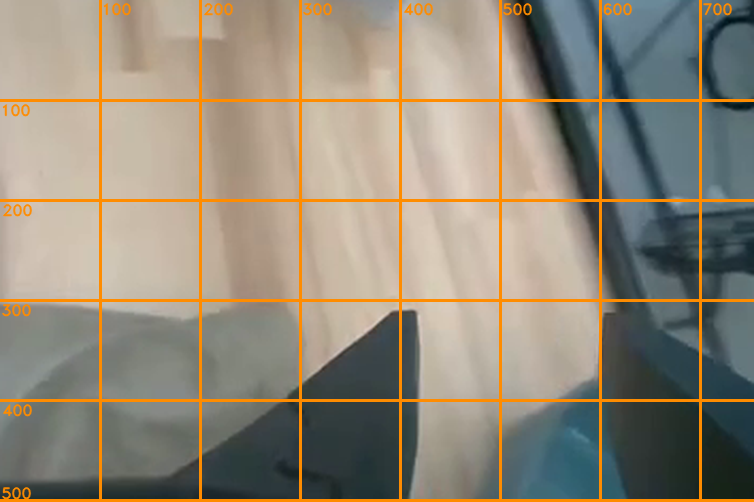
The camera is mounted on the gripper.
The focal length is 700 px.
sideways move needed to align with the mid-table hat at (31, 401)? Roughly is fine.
The side offset from the fingertips to the mid-table hat at (31, 401) works out to 190 mm to the left.

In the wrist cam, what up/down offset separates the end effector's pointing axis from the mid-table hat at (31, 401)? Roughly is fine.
The TCP, moving up or down in the tool frame to center on the mid-table hat at (31, 401), needs to go 117 mm down.

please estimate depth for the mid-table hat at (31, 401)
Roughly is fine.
Along the camera's viewing axis, the mid-table hat at (31, 401) is 291 mm out.

